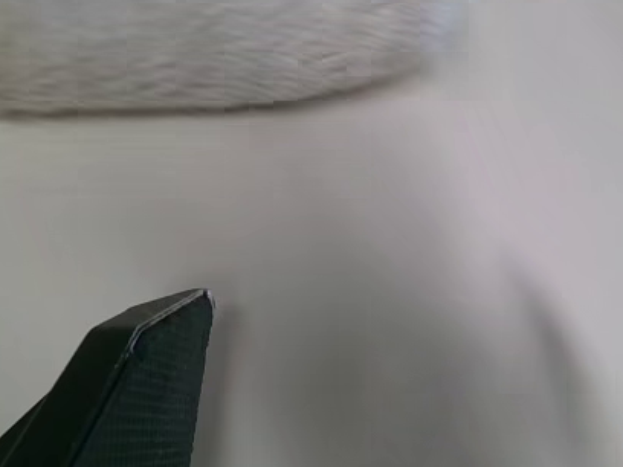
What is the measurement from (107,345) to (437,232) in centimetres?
10.4

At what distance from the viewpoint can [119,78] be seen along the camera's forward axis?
0.136 meters

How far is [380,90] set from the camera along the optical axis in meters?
0.172

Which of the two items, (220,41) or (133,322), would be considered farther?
(220,41)

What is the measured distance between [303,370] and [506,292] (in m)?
0.064

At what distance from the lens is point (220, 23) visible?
15.4 cm

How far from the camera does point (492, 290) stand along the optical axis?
0.509ft

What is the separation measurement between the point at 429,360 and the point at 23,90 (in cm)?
10.3

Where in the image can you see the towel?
(190,14)

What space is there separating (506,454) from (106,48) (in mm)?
126

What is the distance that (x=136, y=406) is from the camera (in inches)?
2.81

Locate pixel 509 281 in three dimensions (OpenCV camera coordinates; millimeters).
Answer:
(54, 13, 159)

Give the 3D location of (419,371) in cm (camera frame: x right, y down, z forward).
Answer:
(2.5, 3.1, 13.4)

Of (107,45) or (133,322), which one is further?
(107,45)

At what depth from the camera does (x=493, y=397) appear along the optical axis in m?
0.137

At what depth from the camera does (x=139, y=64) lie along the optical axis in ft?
0.455

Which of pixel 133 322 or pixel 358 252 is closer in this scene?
pixel 133 322

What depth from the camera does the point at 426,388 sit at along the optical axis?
132 millimetres
